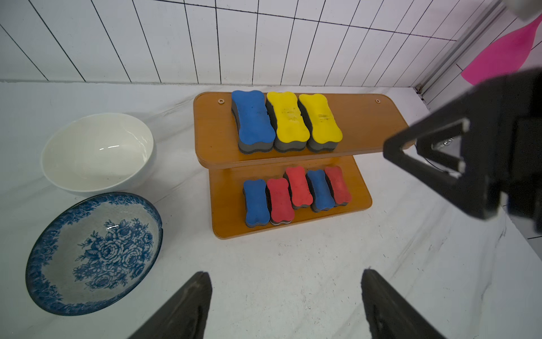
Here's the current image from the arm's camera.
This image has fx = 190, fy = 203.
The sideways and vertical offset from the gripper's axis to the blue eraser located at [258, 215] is 32mm to the left and 99mm down.
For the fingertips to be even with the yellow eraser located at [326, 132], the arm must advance 147mm.
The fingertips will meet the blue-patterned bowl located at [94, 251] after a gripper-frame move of 232mm to the left, 104mm down and 107mm forward.
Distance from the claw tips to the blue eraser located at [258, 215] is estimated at 195mm.
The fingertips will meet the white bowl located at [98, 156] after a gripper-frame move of 274mm to the left, 23mm down and 202mm forward.
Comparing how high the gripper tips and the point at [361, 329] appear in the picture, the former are higher.
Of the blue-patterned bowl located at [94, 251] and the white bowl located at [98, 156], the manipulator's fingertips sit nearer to the blue-patterned bowl.
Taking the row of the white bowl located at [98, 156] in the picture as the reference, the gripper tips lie below it.
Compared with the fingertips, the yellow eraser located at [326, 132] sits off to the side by 52mm to the right.
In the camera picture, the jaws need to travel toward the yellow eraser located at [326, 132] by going up.
